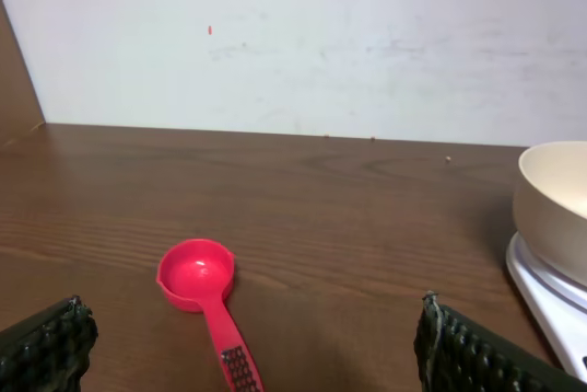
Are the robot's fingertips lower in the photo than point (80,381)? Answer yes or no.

No

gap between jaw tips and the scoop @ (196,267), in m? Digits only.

0.237

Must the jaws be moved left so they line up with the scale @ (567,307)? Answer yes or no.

No

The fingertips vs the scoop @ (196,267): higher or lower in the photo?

Lower

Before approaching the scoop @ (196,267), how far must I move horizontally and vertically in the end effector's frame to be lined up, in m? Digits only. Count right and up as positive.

(-0.057, -0.128)

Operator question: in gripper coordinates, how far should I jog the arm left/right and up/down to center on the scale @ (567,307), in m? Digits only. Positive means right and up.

(0.235, -0.119)

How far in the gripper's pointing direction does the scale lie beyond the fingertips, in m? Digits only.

0.133

